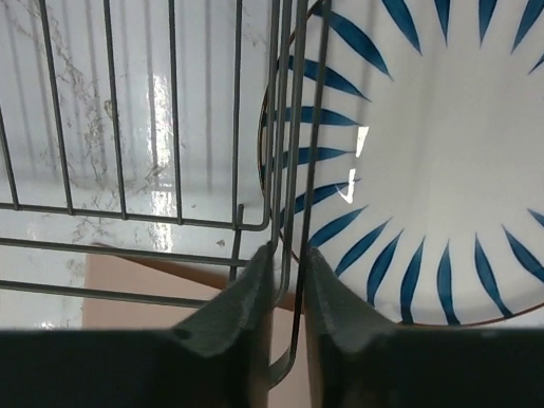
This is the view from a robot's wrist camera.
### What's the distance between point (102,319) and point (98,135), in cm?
12.4 cm

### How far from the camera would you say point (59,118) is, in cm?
22.9 cm

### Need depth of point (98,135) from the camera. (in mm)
234 mm

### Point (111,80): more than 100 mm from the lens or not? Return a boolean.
True

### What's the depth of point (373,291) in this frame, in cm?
24.6 cm

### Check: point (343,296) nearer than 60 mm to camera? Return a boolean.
False

